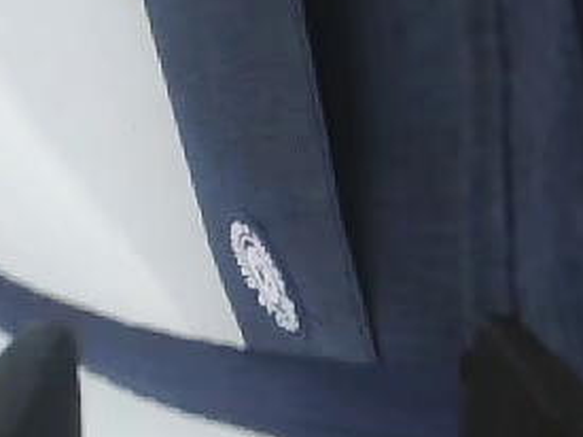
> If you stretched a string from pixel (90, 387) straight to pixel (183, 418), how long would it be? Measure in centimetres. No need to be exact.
My estimate is 3 centimeters.
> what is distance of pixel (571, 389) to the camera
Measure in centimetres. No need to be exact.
Its depth is about 10 centimeters.
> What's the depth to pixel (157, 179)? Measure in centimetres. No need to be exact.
Pixel (157, 179) sits about 36 centimeters away.
